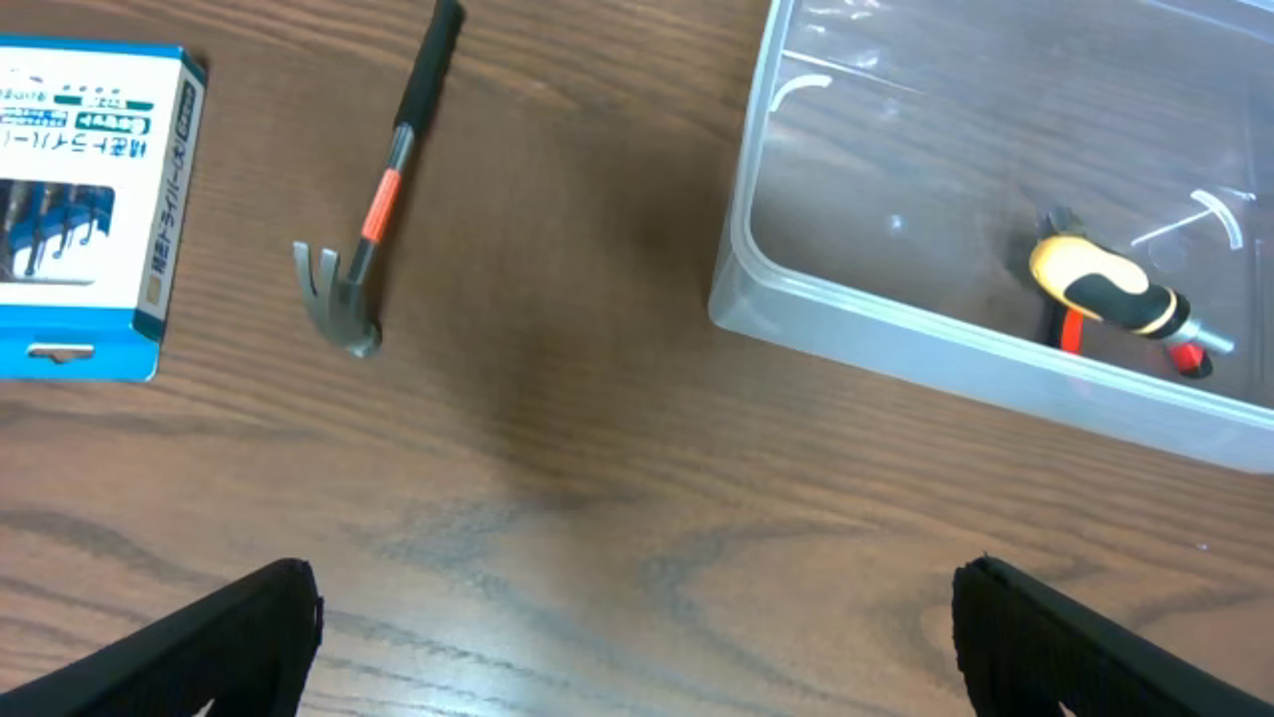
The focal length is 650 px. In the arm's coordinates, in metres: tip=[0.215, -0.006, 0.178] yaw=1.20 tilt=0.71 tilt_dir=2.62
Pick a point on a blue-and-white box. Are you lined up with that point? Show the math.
Blue-and-white box: pixel (100, 98)
Where the gripper would land if lowered vertically: (579, 543)
Offset right in the picture: about -0.214 m
Offset up in the picture: about 0.184 m
Picture right, in the arm's axes = (cos(yaw), sin(yaw)) = (cos(1.20), sin(1.20)) = (0.362, 0.932)
Picture up, in the arm's axes = (-sin(yaw), cos(yaw)) = (-0.932, 0.362)
Move = offset right * picture right + offset up * picture up = -0.214 * (0.362, 0.932) + 0.184 * (-0.932, 0.362) = (-0.249, -0.133) m
Goal = tip + move = (0.215, -0.006) + (-0.249, -0.133) = (-0.034, -0.139) m
Length of the move = sqrt((-0.249)^2 + (-0.133)^2) = 0.282 m
Lined up (within 0.02 m)? 0.282 >= 0.02, so no
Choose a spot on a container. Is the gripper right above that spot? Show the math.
Container: pixel (952, 116)
Where the gripper would land if lowered vertically: (579, 543)
Offset right in the picture: about 0.197 m
Offset up in the picture: about 0.226 m
Picture right, in the arm's axes = (cos(yaw), sin(yaw)) = (cos(1.20), sin(1.20)) = (0.362, 0.932)
Picture up, in the arm's axes = (-sin(yaw), cos(yaw)) = (-0.932, 0.362)
Move = offset right * picture right + offset up * picture up = 0.197 * (0.362, 0.932) + 0.226 * (-0.932, 0.362) = (-0.139, 0.265) m
Goal = tip + move = (0.215, -0.006) + (-0.139, 0.265) = (0.076, 0.259) m
Length of the move = sqrt((-0.139)^2 + 0.265^2) = 0.299 m
Lined up (within 0.02 m)? 0.299 >= 0.02, so no
